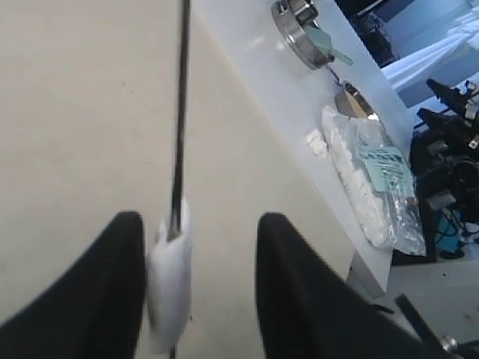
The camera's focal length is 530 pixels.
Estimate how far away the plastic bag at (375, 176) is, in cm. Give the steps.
Actual span ≈ 27.2 cm
Edges: (351, 118), (408, 253)
Span in pixels = sqrt((408 - 351)^2 + (253 - 118)^2) = 147 px
Depth = focal length * actual span / span in pixels = 530 * 27.2 / 147 = 98.1 cm
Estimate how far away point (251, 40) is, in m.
1.051
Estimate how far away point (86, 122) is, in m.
0.516
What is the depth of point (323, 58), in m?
1.287
